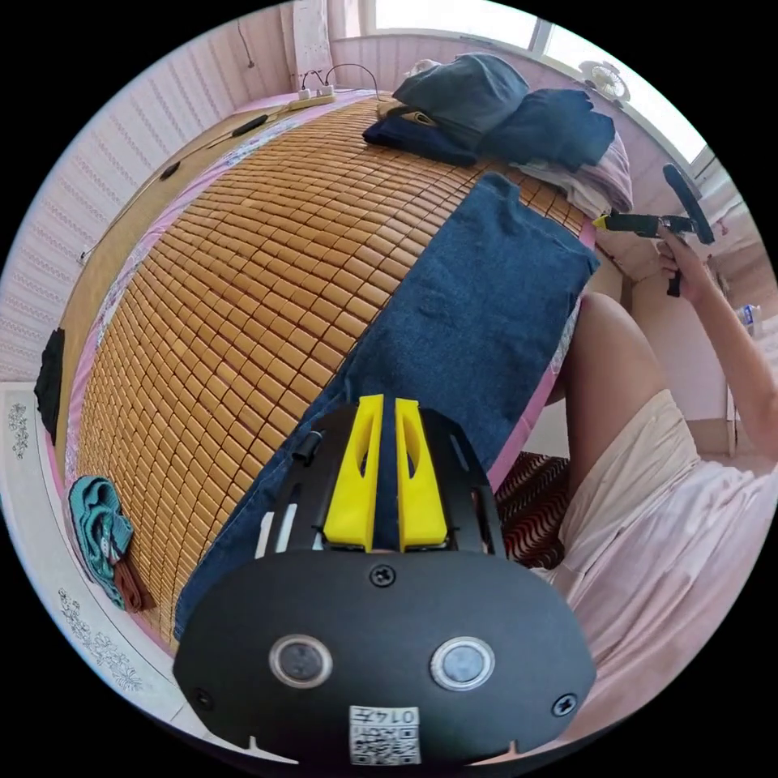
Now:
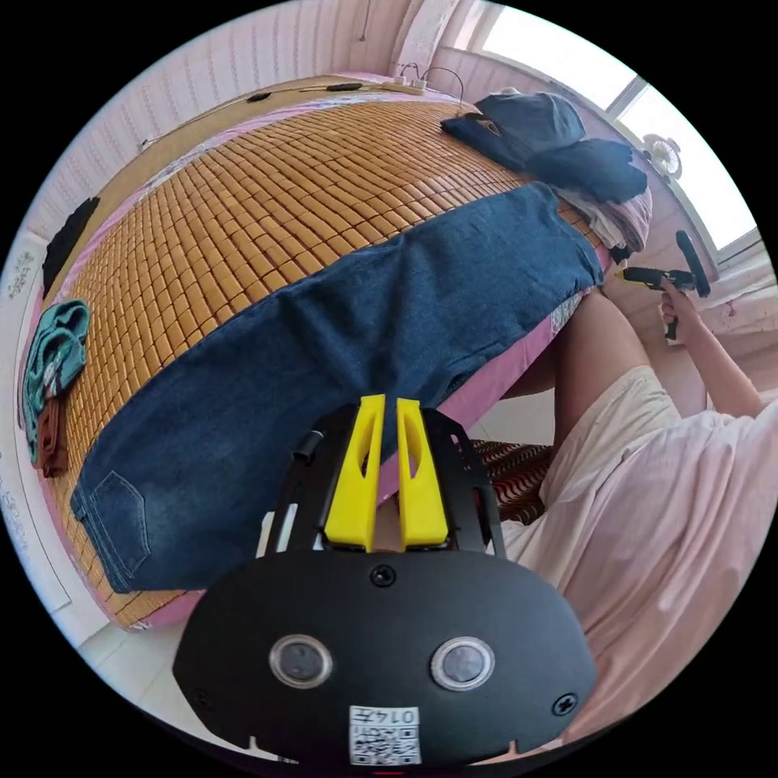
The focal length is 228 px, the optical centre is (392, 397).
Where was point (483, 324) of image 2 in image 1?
[474, 432]
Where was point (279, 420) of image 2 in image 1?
hidden
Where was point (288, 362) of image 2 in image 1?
hidden
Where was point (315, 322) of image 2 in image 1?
hidden
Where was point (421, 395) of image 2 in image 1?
hidden
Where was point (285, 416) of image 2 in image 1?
hidden
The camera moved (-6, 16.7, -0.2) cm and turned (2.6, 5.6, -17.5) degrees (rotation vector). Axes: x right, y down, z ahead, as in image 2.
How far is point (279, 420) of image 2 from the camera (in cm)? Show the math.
Match in image 1: hidden, so can't triangulate
Depth by eye ≈ 20.6 cm
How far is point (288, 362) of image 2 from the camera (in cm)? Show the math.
Match in image 1: hidden, so can't triangulate
Depth by eye ≈ 21.0 cm
